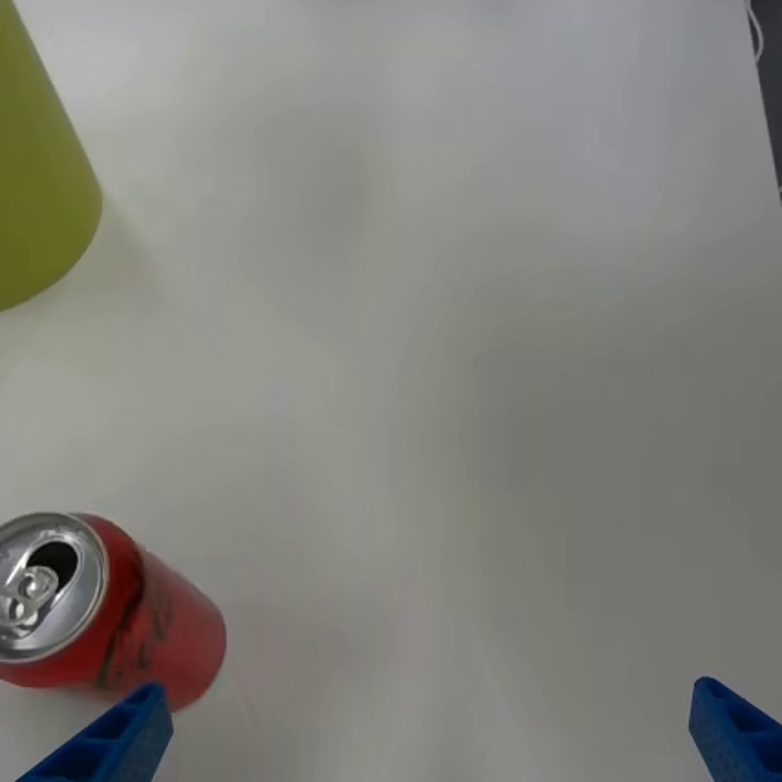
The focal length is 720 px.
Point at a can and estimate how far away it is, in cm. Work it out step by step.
Position in the image: (64, 600)
Edges: (98, 693), (120, 531)
Size in the image = sqrt((120 - 98)**2 + (693 - 531)**2) = 163 px
Physical size ~ 6.1 cm
Depth = focal length * physical size / size in the image = 720 * 6.1 / 163 = 26.9 cm
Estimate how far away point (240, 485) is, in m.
0.394
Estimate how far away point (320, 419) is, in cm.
40.9
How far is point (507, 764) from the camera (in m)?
0.330
